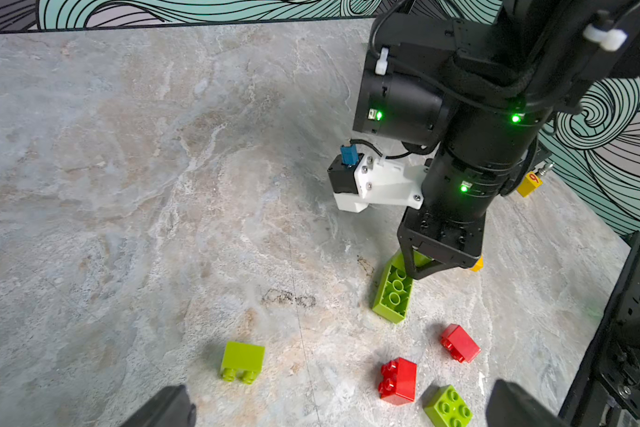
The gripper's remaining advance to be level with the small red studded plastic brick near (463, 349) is 0.175 m.
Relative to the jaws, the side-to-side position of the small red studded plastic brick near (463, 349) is 0.132 m to the right.
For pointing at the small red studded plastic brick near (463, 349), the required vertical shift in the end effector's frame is down.
